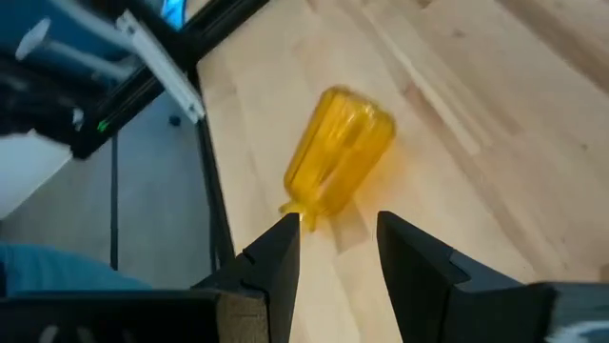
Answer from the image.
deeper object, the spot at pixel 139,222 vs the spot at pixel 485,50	the spot at pixel 139,222
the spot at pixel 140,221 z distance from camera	1823 millimeters
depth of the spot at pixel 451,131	242 millimeters
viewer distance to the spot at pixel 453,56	261 millimeters
